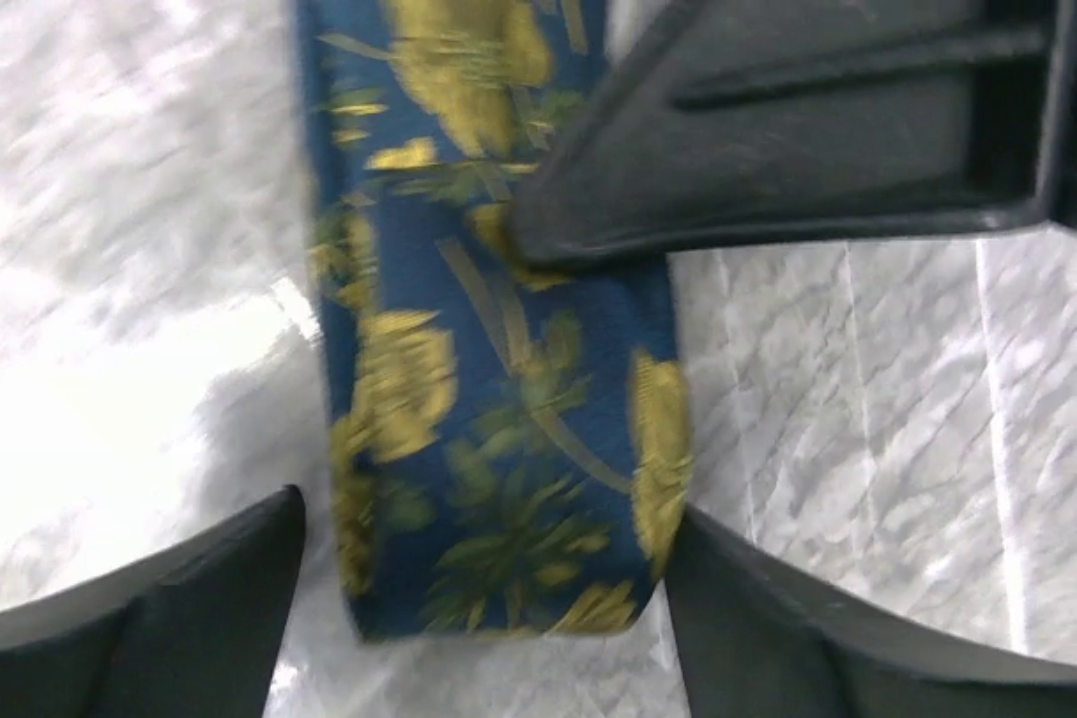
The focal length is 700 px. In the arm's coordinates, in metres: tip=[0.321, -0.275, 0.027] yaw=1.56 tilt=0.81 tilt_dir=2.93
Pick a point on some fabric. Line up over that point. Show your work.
Fabric: at (513, 458)
Going straight down, the gripper lands at: (481, 511)
Gap right in the picture ≈ -0.001 m
Gap up in the picture ≈ 0.017 m
Picture right, in the arm's axes = (cos(yaw), sin(yaw)) = (cos(1.56), sin(1.56)) = (0.011, 1.000)
Picture up, in the arm's axes = (-sin(yaw), cos(yaw)) = (-1.000, 0.011)
Move = gap right × picture right + gap up × picture up = -0.001 × (0.011, 1.000) + 0.017 × (-1.000, 0.011) = (-0.017, -0.001) m
Target = tip + move = (0.321, -0.275) + (-0.017, -0.001) = (0.304, -0.276) m
Distance to move = √((-0.017)² + (-0.001)²) = 0.017 m
Lined up before moving (within 0.02 m)? 0.017 < 0.02, so yes
